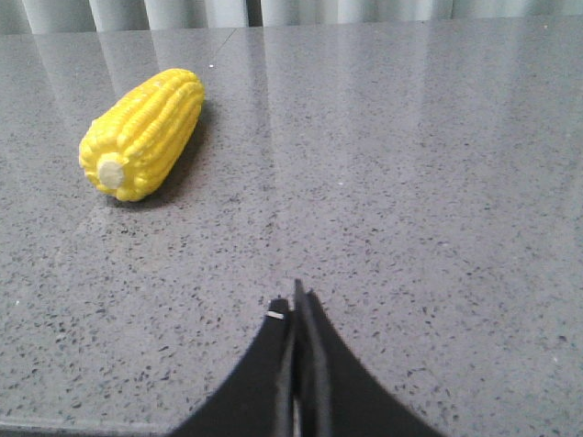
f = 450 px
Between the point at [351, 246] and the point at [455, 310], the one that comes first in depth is the point at [455, 310].
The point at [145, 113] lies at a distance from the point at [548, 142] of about 26.7cm.
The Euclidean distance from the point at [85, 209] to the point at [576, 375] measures 25.4cm.
